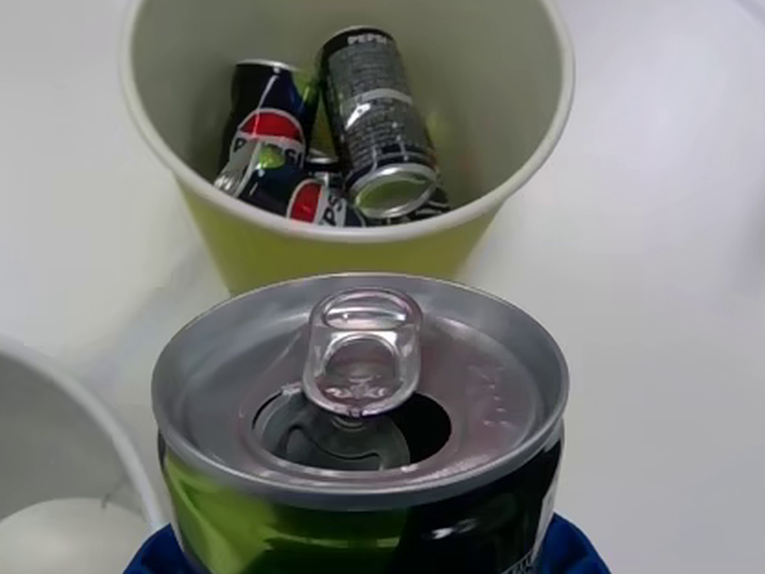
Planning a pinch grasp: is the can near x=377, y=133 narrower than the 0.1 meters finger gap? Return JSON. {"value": true}
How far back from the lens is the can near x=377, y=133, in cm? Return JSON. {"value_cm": 37.9}
